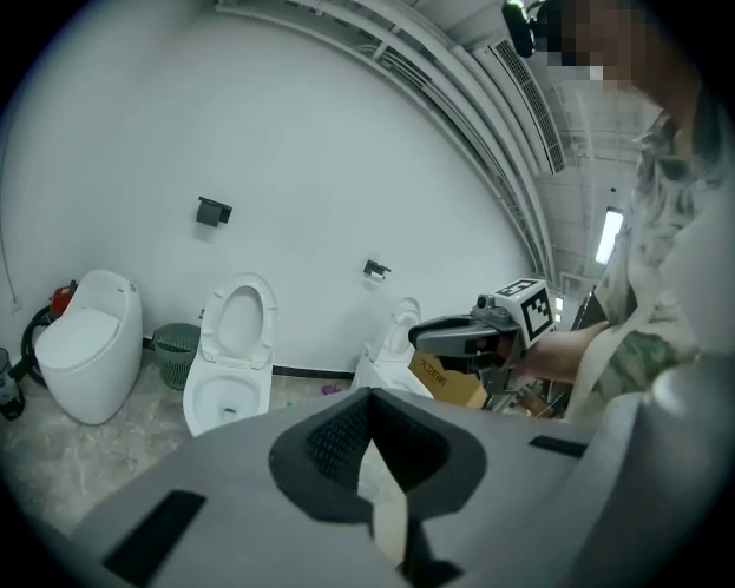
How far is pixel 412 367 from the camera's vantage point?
182.2cm

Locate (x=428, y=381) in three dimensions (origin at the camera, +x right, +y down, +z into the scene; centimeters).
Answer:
(61.3, 87.6, 161.7)

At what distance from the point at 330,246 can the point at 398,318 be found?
725 millimetres

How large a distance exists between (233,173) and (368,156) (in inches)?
36.53

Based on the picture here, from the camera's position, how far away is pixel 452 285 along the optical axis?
1.897 meters

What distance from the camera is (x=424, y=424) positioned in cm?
6.5

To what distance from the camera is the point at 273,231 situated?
3.393 ft

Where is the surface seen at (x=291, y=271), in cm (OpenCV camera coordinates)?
(-51.7, -15.5, 116.4)

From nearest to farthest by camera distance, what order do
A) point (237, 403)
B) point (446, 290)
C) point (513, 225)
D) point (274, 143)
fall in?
point (237, 403)
point (274, 143)
point (446, 290)
point (513, 225)

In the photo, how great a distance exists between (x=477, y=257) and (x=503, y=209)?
0.932 metres

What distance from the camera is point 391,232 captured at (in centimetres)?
140.0

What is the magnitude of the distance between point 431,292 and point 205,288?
1.911 meters

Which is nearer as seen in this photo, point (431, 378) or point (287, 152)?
point (287, 152)

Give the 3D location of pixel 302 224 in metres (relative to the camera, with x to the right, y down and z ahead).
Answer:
(-0.429, -0.462, 1.101)

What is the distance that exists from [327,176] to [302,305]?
0.931 metres

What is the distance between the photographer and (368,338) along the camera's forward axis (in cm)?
161.7

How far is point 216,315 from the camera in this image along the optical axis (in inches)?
28.04

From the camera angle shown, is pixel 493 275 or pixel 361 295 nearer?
pixel 361 295

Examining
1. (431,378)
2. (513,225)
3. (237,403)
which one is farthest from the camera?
(513,225)

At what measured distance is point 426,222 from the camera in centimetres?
151.7

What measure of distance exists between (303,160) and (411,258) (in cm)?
113.9

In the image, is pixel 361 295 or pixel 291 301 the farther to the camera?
pixel 361 295

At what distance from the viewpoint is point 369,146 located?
1.112 meters
